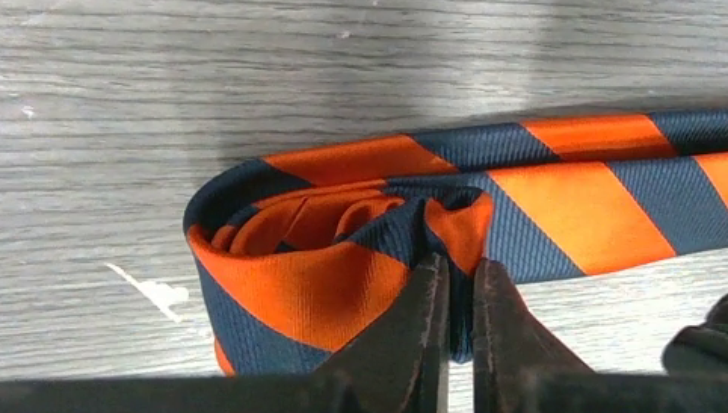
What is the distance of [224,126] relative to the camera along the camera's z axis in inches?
5.84

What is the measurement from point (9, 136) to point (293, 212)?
58 mm

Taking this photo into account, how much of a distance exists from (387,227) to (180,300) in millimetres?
61

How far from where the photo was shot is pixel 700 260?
0.650 ft

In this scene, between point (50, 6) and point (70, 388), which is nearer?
point (70, 388)

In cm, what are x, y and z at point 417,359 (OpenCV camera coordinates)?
(0.8, 2.1, 9.0)

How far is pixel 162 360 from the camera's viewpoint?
0.182 metres

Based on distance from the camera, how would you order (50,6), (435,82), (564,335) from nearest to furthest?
(50,6) → (435,82) → (564,335)

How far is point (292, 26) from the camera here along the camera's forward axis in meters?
0.138

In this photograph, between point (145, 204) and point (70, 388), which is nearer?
point (70, 388)

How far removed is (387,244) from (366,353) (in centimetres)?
5.2

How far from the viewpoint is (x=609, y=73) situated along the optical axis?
15.6 centimetres

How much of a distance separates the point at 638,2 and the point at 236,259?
108mm

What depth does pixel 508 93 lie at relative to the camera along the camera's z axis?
0.155 m

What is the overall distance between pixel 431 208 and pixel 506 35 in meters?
0.043

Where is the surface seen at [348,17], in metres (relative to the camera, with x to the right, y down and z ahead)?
(-0.003, -0.040, 0.139)

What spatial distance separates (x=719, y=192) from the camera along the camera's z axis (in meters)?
0.168

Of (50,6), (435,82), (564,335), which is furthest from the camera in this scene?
(564,335)

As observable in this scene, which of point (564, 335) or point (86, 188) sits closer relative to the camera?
point (86, 188)

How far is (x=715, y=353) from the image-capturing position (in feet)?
0.339

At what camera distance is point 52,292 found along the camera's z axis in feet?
0.539

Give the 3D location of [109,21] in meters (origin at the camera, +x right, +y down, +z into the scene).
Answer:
(-0.048, -0.035, 0.133)
